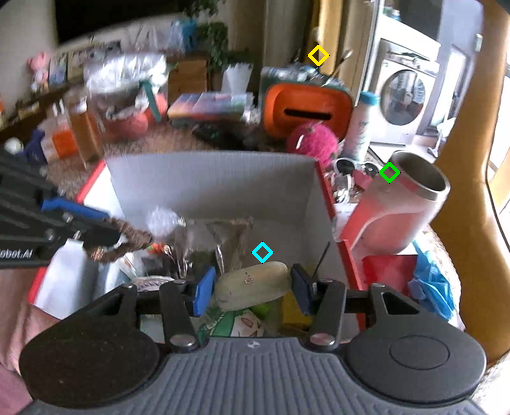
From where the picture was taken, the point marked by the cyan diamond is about 31.8 centimetres away.
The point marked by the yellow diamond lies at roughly 117.7 centimetres from the camera.
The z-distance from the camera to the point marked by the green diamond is 25.3 centimetres.
